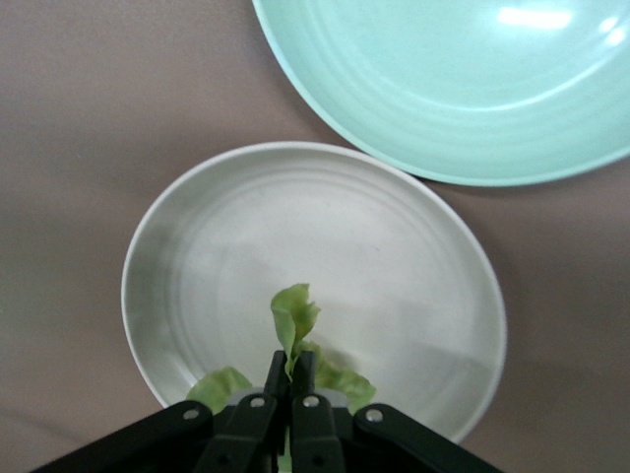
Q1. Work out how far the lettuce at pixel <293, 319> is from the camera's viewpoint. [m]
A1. Around 0.150 m.

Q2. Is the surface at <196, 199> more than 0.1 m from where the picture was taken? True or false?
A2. True.

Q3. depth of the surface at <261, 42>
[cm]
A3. Around 17.4 cm.

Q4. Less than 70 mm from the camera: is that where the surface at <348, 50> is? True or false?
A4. False.

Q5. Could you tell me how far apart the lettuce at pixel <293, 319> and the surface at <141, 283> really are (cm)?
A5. Around 10.3 cm.

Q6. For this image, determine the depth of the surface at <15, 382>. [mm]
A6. Around 274 mm.

